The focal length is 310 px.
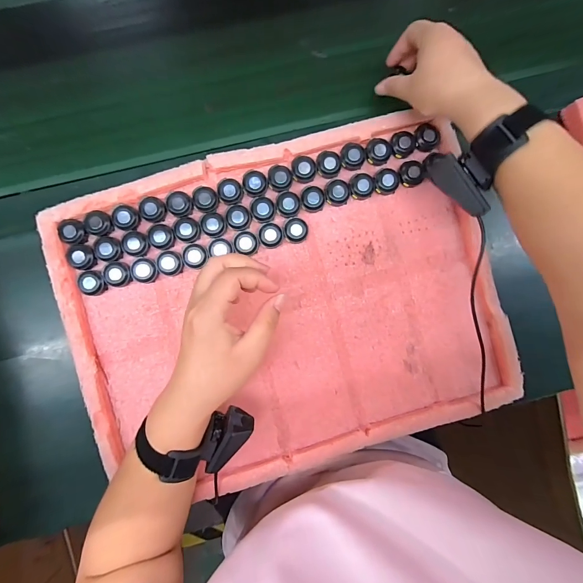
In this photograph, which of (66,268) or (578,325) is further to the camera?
(66,268)

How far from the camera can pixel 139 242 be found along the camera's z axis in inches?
14.10

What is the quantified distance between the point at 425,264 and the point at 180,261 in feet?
0.971

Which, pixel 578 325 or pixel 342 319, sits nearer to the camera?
pixel 578 325

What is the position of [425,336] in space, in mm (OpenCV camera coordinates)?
(165, 55, 383)

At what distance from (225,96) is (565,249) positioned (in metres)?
0.406

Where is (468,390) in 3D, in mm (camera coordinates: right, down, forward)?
(221, 123, 386)

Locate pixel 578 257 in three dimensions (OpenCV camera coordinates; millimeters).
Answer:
(235, -28, 253)

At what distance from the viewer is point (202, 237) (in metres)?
0.372

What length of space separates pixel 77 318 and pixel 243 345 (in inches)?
9.30

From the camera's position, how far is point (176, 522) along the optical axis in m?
0.316

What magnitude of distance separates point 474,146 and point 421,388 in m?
0.274

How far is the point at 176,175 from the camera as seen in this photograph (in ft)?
1.169

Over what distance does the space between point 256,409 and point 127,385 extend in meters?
0.156

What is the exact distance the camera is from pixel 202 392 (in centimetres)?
23.8

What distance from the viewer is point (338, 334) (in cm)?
37.9

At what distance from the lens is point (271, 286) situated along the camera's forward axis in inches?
10.17

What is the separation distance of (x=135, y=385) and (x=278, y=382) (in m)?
0.169

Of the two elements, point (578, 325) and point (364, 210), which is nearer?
point (578, 325)

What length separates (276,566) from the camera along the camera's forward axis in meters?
0.252

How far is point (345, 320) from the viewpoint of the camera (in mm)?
380
